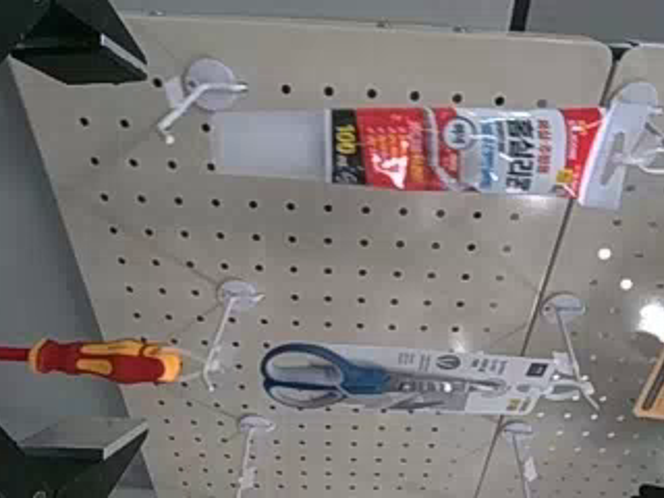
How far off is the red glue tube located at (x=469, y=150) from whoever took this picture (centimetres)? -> 20.5
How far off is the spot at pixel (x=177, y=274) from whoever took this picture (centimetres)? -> 39.3
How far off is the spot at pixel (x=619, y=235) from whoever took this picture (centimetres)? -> 34.2
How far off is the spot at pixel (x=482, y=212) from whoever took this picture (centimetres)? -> 34.0
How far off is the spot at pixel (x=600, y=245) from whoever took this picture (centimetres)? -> 34.7
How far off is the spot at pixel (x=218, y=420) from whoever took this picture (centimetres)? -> 48.8
